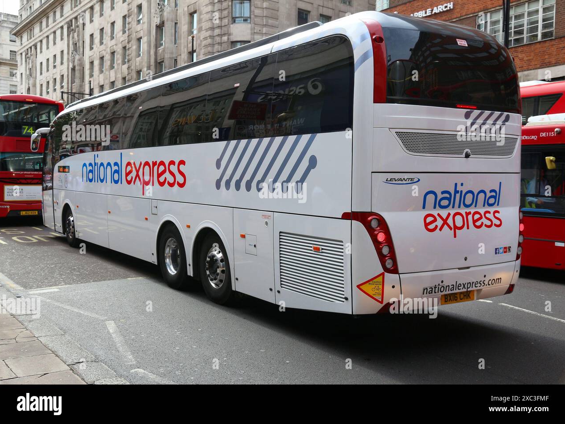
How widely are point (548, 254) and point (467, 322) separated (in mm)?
3886

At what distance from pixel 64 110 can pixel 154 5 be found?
34385mm

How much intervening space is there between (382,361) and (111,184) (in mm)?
7249

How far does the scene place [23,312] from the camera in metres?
7.33

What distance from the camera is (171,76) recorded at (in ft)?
30.1

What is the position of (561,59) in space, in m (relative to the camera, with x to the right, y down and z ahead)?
(11.20, -6.12, 22.95)

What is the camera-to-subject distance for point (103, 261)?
11869mm

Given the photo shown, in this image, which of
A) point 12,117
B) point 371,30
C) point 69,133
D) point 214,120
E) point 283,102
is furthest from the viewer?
point 12,117

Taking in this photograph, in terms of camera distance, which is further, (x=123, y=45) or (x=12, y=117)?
(x=123, y=45)

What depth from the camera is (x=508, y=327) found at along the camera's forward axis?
6909 millimetres

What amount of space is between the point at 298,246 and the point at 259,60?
2.39 metres

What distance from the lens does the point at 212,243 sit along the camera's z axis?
8.02 m

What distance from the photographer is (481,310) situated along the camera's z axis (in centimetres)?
780

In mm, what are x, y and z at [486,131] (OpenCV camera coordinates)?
(2167, -853, 6070)

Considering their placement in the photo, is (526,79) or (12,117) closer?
(12,117)

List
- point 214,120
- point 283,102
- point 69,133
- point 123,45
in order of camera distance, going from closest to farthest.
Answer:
1. point 283,102
2. point 214,120
3. point 69,133
4. point 123,45

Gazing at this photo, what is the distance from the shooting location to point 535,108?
11475 mm

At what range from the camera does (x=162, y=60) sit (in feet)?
146

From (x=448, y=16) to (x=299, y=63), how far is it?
2413 cm

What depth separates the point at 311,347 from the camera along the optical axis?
19.8ft

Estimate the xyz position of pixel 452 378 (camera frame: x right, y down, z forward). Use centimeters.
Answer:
(153, 150, 516)

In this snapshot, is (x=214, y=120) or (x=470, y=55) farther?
(x=214, y=120)
